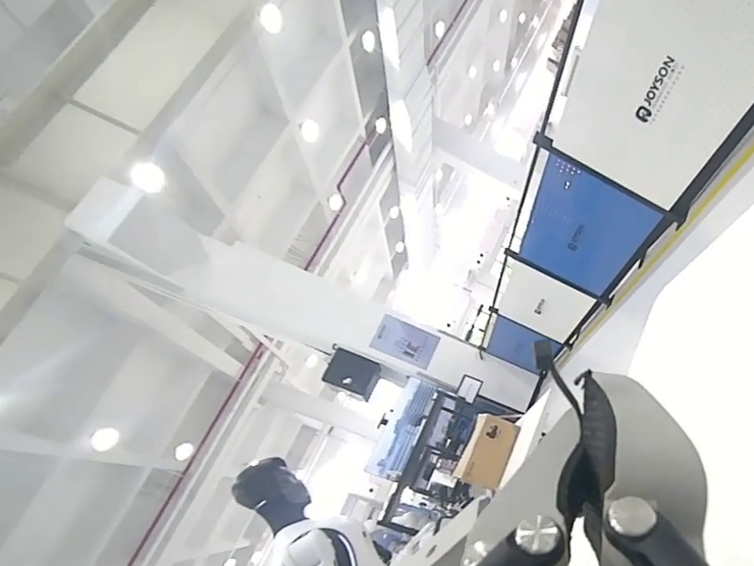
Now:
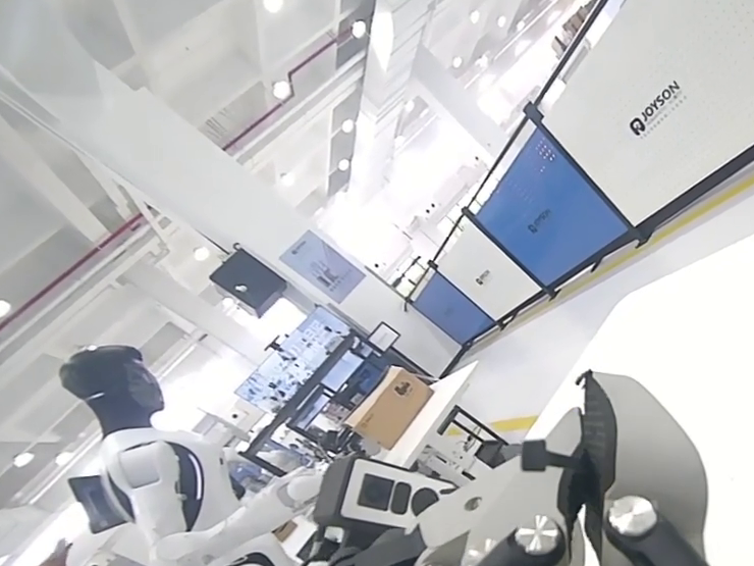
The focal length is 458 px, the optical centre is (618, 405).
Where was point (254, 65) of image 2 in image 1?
[310, 190]
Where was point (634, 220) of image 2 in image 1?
[666, 204]
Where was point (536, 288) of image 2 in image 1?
[591, 300]
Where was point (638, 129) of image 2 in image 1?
[645, 115]
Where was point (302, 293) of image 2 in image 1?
[394, 370]
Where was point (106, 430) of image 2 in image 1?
[275, 530]
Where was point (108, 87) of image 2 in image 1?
[212, 250]
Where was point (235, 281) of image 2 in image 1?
[342, 376]
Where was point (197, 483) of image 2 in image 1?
[350, 558]
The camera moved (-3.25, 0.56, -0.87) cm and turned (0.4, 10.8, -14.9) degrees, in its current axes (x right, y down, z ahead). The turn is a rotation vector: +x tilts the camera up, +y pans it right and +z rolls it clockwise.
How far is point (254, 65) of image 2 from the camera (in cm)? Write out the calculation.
Match in image 1: (310, 190)
Lens distortion: small
Without the rotation = (310, 190) rotated by (-0.4, -10.8, 14.9) degrees = (248, 67)
Disparity in x = 248 - 254 = -6 px, too small to triangulate
Depth by eye ≈ 358.8 cm
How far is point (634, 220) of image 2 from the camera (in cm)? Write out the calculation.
Match in image 1: (666, 204)
Lens distortion: small
Without the rotation = (666, 204) rotated by (-0.4, -10.8, 14.9) degrees = (629, 218)
Disparity in x = 629 - 634 = -5 px, too small to triangulate
Depth by eye ≈ 273.8 cm
